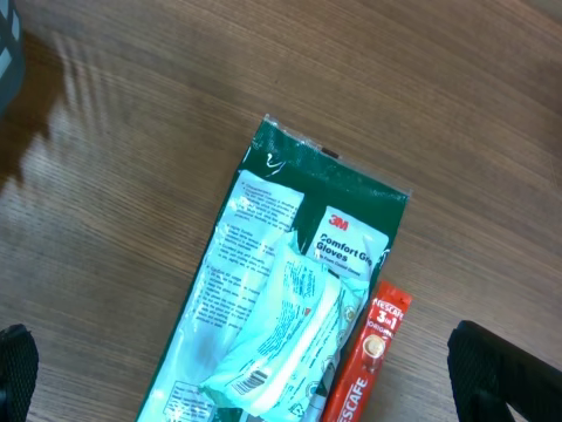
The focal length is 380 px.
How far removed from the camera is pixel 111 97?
0.282 meters

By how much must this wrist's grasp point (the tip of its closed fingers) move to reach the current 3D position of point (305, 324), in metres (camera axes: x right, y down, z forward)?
(0.024, 0.040, 0.154)

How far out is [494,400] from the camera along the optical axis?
8.1 centimetres

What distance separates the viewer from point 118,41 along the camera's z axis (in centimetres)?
28.9

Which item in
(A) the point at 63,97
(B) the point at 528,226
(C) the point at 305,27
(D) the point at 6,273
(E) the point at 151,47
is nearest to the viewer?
(D) the point at 6,273

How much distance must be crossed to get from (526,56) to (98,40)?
40.3 centimetres

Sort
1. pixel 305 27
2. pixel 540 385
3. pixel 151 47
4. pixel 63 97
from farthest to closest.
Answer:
pixel 305 27
pixel 151 47
pixel 63 97
pixel 540 385

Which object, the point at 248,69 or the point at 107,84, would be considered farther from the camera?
the point at 248,69

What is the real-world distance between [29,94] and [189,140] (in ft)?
0.397

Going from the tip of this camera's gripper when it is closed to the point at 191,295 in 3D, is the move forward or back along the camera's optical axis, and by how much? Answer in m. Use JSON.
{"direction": "forward", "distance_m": 0.170}

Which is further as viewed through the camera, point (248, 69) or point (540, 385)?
point (248, 69)

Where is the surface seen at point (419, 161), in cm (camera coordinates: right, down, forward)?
(12.2, -4.4, 34.8)

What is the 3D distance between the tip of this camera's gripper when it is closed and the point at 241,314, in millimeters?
179

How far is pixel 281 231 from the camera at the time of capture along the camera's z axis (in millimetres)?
287

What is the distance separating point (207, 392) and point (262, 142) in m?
0.180

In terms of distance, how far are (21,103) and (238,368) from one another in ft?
0.800

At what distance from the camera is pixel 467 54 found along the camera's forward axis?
1.239 feet

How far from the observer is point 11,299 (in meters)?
0.245

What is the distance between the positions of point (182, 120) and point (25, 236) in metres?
0.142

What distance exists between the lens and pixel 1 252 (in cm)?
24.7

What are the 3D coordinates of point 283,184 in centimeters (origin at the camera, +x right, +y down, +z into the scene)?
(0.2, -2.0, 29.3)

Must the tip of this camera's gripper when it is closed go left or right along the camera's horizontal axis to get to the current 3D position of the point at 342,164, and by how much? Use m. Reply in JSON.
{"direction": "right", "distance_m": 0.057}

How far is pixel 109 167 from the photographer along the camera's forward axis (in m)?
0.275

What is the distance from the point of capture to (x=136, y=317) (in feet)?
0.873

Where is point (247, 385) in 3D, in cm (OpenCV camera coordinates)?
(-2.2, 11.0, 23.9)

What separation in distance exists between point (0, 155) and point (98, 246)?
0.314 ft

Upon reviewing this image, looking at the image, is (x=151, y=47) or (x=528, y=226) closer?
(x=151, y=47)
